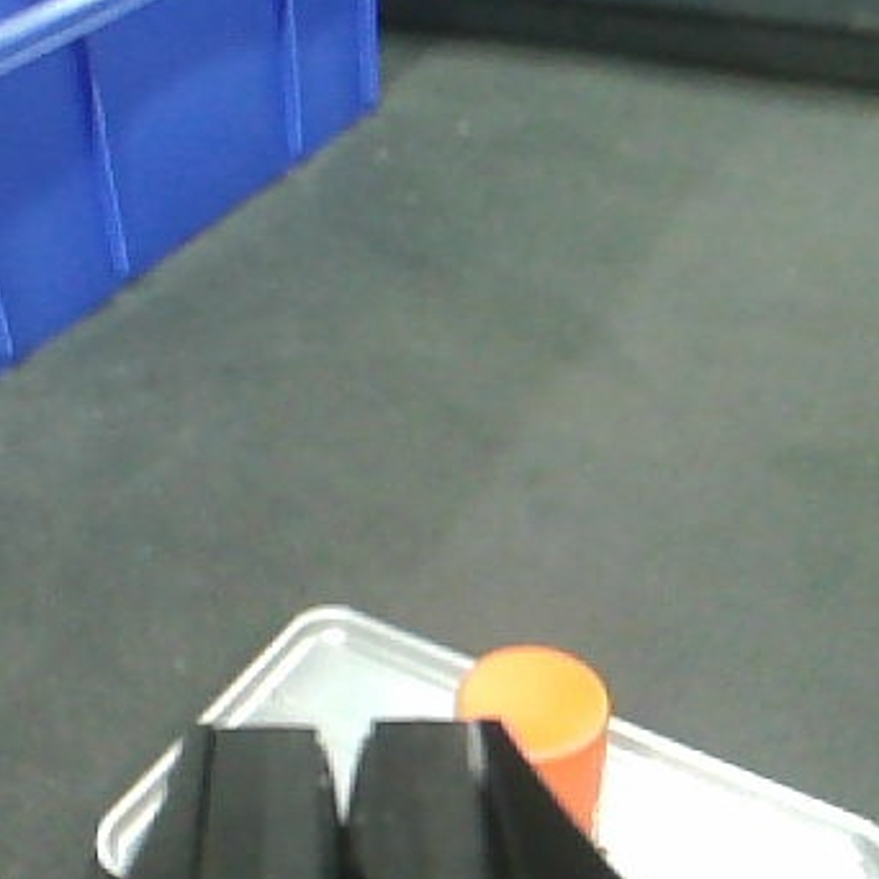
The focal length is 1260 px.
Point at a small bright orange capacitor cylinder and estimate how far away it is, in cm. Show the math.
Position in the image: (548, 697)
Edges: (486, 656), (603, 764)
Size in the image = sqrt((603 - 486)^2 + (764 - 656)^2) = 159 px
Physical size: about 4.7 cm
Distance from the camera = focal length * physical size / size in the image = 1260 * 4.7 / 159 = 37.2 cm
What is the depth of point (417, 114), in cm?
94.3
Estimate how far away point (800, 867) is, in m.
0.416
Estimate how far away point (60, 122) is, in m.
0.677
